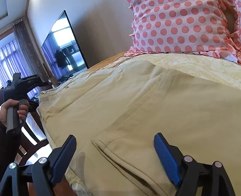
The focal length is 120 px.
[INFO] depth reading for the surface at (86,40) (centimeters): 96.5
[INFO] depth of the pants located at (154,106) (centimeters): 17.2
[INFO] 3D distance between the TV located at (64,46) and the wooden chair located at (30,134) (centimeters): 83.7
